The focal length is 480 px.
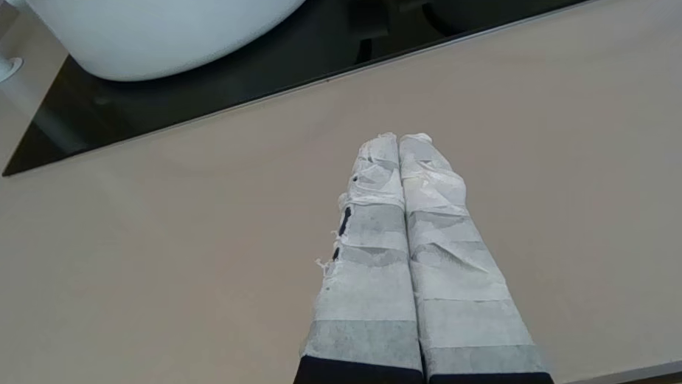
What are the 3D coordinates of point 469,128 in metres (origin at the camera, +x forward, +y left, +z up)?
(0.318, -0.086, 0.043)

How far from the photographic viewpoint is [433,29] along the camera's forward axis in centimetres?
39.6

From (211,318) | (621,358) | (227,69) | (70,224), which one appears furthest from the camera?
(227,69)

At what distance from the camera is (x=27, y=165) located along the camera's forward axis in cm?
45.1

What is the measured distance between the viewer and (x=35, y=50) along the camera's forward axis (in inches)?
24.02

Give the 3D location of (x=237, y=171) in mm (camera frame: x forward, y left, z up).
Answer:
(358, 77, 15)

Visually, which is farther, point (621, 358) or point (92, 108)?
point (92, 108)

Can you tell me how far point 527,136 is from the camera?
30.0 cm

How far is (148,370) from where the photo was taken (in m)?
0.28

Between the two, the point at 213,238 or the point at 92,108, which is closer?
the point at 213,238

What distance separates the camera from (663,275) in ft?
0.73

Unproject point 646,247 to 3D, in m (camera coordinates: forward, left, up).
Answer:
(0.234, -0.154, -0.028)

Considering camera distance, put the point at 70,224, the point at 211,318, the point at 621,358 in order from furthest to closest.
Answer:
the point at 70,224 → the point at 211,318 → the point at 621,358

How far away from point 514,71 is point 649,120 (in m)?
0.10

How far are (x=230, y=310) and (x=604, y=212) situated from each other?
0.22 m

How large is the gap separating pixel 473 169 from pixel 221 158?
0.19 metres

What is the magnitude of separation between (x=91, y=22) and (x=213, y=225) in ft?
0.75

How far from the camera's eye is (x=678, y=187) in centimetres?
24.8

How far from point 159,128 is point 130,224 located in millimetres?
103

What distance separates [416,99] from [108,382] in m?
0.27

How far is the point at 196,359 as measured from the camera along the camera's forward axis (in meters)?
0.27

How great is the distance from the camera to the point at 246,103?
0.41m

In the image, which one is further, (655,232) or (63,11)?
(63,11)
